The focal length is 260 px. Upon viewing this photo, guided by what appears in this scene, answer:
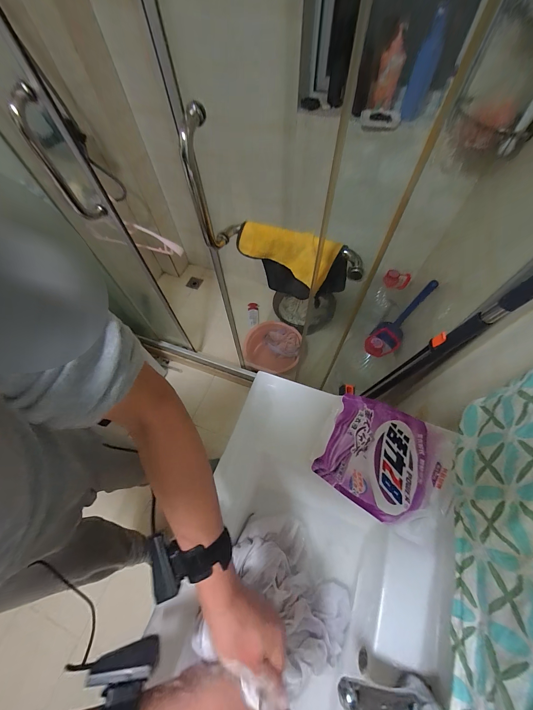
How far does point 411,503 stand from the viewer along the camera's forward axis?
0.481 meters

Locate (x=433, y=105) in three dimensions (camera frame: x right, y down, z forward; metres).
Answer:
(0.508, -0.759, 0.782)

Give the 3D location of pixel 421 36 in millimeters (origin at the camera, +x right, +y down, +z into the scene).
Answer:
(404, -831, 672)

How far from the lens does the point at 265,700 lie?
0.935ft

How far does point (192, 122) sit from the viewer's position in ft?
1.507

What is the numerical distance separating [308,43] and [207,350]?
1.370 metres

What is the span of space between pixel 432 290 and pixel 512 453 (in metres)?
0.907

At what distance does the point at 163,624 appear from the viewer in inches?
16.09

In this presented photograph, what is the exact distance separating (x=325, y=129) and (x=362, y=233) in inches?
16.26

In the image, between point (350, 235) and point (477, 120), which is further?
point (350, 235)

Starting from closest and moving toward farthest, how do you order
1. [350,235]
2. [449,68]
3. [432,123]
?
[449,68] < [432,123] < [350,235]

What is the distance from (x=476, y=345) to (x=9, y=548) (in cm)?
87.9

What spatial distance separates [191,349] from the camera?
147.5 cm

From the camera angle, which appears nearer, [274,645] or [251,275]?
[274,645]

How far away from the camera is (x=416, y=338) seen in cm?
106.2

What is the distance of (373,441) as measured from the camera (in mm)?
518

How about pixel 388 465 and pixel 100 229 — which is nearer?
pixel 388 465

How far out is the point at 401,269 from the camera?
1.185 meters

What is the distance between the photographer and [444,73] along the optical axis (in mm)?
719

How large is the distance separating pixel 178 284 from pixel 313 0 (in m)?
1.561

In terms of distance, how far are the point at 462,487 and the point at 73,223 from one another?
128.0cm

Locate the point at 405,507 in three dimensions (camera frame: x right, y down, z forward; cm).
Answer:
(25.6, 28.1, 47.5)

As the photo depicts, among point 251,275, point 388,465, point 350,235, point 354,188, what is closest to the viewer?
point 388,465
